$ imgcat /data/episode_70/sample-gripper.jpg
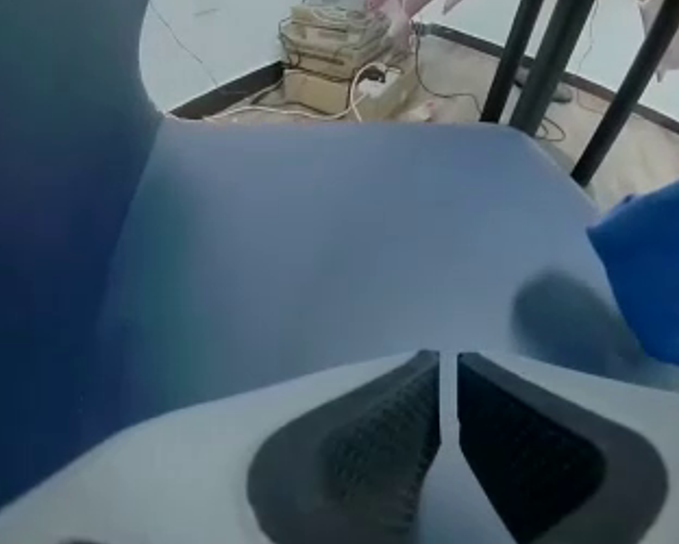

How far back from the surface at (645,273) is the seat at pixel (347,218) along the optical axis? approx. 11.6 centimeters
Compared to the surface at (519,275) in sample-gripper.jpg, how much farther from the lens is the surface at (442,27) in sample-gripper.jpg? approx. 154.1 centimeters
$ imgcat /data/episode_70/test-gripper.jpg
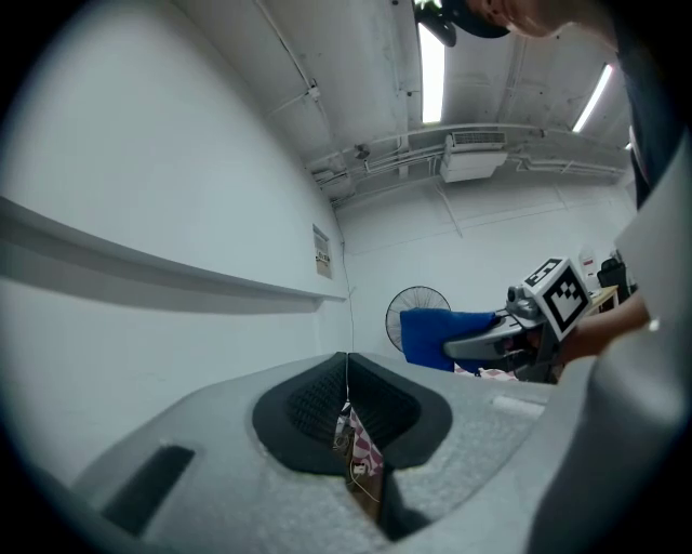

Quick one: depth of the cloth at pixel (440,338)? approx. 18.0 centimeters
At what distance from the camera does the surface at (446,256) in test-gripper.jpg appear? approx. 203.9 centimeters
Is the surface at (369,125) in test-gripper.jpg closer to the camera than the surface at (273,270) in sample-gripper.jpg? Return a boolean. false
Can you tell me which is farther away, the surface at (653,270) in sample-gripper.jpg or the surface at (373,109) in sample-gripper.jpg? the surface at (373,109) in sample-gripper.jpg
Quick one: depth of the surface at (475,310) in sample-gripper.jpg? approx. 18.4 centimeters
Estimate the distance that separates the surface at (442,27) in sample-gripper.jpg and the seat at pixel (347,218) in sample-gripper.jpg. approx. 229.3 centimeters
